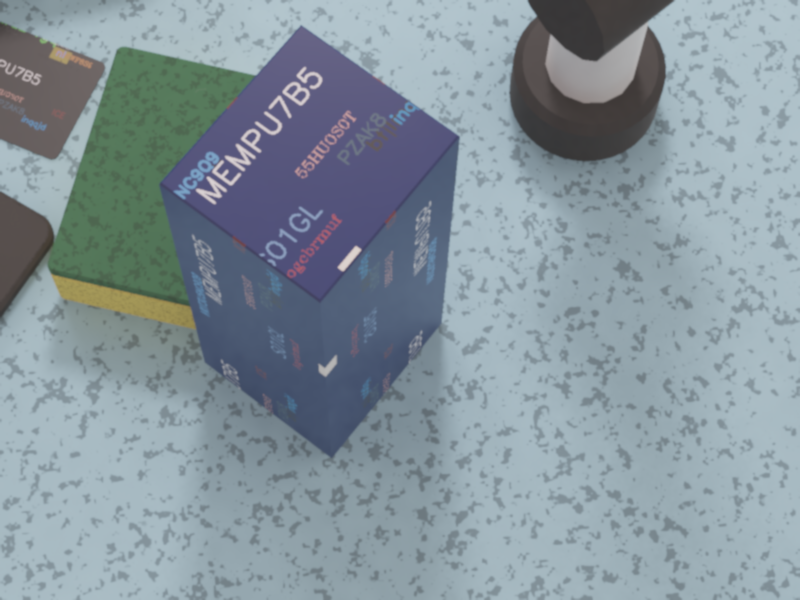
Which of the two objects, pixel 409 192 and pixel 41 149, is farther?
pixel 41 149

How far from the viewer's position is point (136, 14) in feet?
3.031

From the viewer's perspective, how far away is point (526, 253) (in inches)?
34.83

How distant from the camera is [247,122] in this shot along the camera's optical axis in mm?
687

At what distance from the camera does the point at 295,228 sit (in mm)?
674

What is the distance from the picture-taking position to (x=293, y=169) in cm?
68.1

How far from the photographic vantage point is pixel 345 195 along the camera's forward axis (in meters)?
0.678

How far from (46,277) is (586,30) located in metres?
0.269

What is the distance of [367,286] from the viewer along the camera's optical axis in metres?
0.709

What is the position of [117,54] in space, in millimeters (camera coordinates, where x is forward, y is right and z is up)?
(876, -126, 110)

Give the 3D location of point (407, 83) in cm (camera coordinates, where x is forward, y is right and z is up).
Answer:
(91.3, 0.4, 10.1)

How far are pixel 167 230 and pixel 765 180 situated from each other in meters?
0.274

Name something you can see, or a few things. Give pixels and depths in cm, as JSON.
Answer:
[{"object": "sponge", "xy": [123, 179], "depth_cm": 85.5}]

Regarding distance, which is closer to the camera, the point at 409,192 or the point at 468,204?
the point at 409,192

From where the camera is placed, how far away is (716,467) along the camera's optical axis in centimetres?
85.1

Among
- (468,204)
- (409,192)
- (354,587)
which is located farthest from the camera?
(468,204)

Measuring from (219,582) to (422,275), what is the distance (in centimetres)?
16.5

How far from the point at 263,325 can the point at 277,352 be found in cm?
2.3
